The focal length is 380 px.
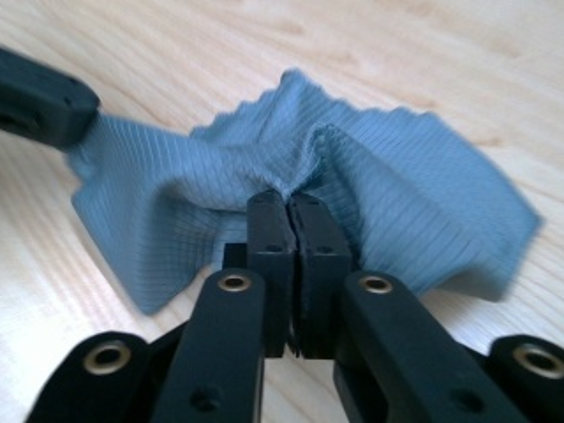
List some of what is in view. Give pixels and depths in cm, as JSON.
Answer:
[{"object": "cloth", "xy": [372, 177], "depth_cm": 10.1}]

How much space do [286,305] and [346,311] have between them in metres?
0.013

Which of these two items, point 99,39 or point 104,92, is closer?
point 104,92

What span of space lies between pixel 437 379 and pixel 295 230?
0.150 feet

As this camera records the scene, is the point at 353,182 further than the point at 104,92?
No

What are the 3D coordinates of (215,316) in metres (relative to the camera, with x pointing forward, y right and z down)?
(0.061, -0.011, 0.017)

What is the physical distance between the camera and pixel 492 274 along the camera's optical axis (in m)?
0.103

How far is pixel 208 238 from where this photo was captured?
130mm

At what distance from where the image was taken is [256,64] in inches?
8.09

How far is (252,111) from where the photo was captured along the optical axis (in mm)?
186

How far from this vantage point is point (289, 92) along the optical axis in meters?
0.186

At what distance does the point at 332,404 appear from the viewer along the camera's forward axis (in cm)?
12.7

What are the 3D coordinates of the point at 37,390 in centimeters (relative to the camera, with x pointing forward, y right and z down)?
(12.7, -8.6, 6.3)

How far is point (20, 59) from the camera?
0.435 ft

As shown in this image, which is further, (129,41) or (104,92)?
(129,41)

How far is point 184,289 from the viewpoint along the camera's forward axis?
13.9 centimetres

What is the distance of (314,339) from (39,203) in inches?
5.77

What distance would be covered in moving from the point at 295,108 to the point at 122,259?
0.338 feet
